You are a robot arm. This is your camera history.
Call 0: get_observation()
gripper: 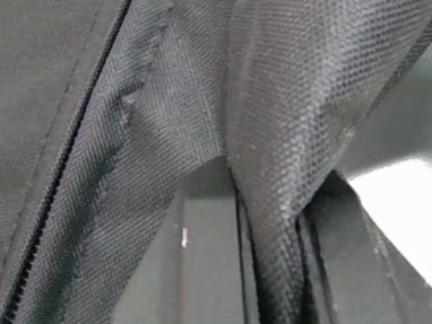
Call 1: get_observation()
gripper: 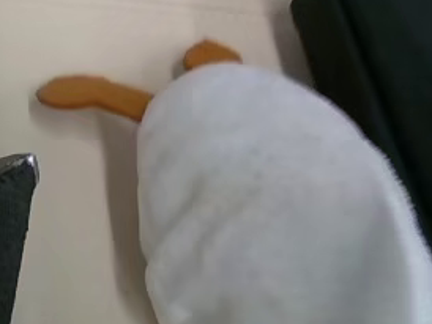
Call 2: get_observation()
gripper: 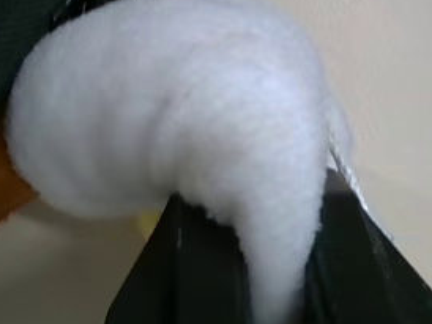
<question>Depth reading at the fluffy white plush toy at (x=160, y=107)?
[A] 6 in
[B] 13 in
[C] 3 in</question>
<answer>[C]</answer>
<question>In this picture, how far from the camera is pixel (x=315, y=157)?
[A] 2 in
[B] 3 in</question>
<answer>[B]</answer>
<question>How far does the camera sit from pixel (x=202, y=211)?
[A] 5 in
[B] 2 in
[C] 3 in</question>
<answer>[C]</answer>
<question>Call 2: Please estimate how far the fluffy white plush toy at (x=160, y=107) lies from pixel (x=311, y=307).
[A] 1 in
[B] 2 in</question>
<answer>[A]</answer>
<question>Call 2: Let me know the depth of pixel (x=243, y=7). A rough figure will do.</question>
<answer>3 in</answer>
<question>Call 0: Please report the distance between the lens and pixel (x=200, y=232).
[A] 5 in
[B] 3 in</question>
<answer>[B]</answer>
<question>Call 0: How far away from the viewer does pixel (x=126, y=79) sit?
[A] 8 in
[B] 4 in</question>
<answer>[B]</answer>
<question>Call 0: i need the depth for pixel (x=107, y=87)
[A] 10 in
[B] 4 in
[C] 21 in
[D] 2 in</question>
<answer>[B]</answer>
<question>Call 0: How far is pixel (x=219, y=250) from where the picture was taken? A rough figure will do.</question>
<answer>3 in</answer>
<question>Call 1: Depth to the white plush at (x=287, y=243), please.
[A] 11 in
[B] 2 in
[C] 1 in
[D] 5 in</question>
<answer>[D]</answer>
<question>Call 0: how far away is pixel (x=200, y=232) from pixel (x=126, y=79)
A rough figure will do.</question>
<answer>2 in</answer>
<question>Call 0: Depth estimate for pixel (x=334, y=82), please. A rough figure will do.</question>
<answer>3 in</answer>
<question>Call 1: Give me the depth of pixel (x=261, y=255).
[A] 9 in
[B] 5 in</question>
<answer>[B]</answer>
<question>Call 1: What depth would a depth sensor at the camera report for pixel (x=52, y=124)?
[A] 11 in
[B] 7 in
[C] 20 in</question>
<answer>[B]</answer>
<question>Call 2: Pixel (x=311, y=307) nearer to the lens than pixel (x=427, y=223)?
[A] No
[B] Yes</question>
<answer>[B]</answer>
